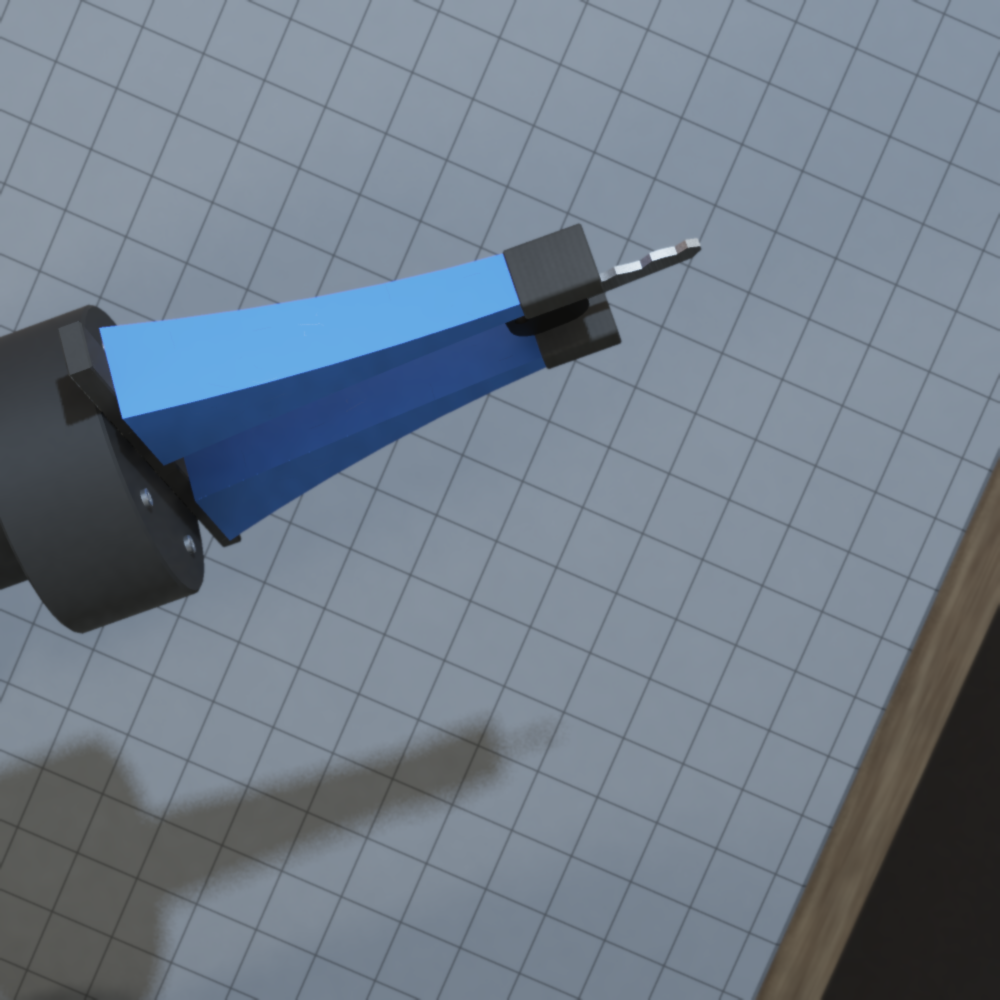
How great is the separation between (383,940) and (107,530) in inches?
14.26

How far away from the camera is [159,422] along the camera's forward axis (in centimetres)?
55.8

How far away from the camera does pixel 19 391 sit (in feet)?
1.848

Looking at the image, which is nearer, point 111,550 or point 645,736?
point 111,550

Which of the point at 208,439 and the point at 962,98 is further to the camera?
the point at 962,98

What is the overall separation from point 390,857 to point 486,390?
12.73 inches

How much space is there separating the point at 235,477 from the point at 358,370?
53 millimetres

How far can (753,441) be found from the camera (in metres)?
0.870

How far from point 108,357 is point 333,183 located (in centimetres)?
32.0

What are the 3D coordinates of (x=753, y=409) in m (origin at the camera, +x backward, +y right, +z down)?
(-0.869, 0.095, -0.034)

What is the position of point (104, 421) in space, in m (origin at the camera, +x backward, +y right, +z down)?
(-0.558, -0.095, -0.019)

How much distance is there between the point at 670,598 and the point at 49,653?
0.773 ft

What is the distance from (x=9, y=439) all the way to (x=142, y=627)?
1.057 ft

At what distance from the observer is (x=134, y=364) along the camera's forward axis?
557mm

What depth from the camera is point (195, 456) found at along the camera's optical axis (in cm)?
60.6

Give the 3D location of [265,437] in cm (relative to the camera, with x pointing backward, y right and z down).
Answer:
(-60.4, -6.1, -1.6)

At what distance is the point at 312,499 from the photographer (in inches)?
34.31

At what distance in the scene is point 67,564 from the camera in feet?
1.852

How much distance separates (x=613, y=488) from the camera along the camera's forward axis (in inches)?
34.29

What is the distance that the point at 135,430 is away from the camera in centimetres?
55.8
